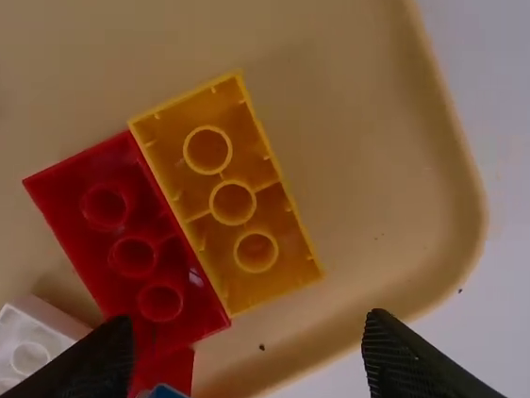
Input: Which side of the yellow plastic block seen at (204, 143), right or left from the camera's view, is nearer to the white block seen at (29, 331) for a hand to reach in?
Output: left
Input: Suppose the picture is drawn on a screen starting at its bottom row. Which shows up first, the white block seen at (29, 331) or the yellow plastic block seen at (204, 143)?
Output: the white block
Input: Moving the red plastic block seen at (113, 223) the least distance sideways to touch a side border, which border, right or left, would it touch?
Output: left
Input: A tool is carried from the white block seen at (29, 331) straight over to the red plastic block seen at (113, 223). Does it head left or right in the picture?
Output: right
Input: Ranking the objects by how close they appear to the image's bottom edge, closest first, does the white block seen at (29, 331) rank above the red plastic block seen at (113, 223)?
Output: yes
